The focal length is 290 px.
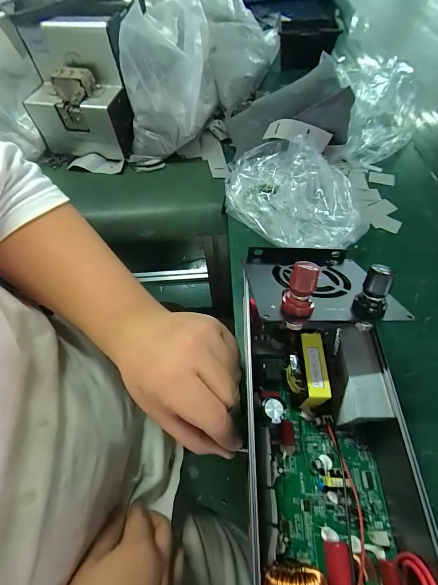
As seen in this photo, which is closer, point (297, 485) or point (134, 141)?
point (297, 485)

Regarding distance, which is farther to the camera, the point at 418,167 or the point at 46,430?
the point at 418,167

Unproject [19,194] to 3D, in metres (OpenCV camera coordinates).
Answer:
(-0.180, -0.089, 0.255)

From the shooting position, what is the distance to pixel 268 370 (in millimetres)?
259

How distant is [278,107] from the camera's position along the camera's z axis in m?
0.39

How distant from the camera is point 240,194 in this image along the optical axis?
369mm

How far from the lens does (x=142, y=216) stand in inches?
14.92

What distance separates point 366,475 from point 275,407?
0.09 meters

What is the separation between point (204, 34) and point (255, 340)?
430 millimetres

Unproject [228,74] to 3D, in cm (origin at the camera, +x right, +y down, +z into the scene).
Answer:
(1.4, -34.5, 44.3)

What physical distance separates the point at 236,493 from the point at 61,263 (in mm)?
361

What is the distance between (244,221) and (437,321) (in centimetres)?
22.8

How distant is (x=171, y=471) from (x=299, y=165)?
0.39 meters

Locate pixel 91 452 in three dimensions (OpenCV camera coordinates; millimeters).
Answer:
(-110, 136, 250)

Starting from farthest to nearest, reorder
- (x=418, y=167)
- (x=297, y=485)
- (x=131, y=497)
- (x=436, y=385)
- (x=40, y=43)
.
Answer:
(x=418, y=167) > (x=40, y=43) > (x=131, y=497) > (x=436, y=385) > (x=297, y=485)

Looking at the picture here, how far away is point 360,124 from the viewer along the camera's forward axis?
39.2 centimetres

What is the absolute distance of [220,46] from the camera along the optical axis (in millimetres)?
432

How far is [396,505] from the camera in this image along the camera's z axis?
0.675ft

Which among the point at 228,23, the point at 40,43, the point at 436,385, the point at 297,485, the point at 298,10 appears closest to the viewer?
the point at 297,485

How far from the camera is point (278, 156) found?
1.258ft

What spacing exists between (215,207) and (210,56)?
25.8 centimetres

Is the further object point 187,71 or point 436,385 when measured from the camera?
point 187,71

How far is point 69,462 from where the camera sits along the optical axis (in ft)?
0.76
